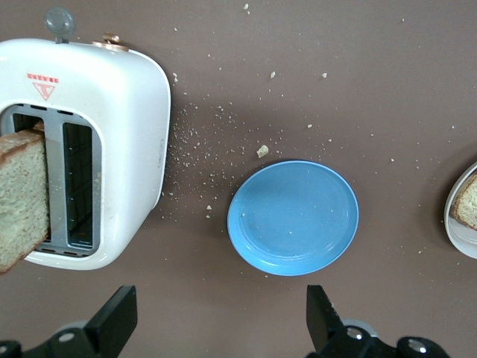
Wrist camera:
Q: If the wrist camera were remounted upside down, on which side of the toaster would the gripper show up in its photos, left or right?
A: Left.
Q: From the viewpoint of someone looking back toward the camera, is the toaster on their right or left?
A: Right.
